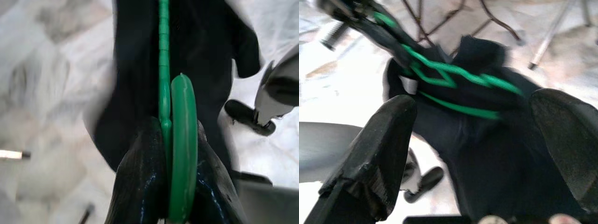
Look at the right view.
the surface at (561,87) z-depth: 852 mm
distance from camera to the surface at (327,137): 253 mm
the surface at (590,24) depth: 949 mm
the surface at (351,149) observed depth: 61 mm
